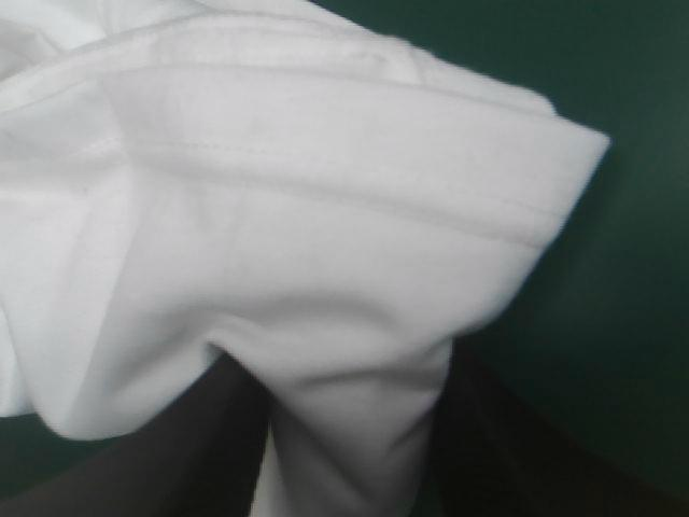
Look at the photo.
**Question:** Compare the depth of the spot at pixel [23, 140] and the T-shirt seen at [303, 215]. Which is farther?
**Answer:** spot at pixel [23, 140]

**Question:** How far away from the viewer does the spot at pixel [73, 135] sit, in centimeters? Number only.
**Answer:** 13.8

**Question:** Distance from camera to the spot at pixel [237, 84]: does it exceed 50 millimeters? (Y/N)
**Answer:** Y

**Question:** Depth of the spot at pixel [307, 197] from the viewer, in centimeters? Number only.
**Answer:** 10.6

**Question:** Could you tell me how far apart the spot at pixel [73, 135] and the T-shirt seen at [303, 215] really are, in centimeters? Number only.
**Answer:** 7.3

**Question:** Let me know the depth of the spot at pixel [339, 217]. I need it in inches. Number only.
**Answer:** 4.1

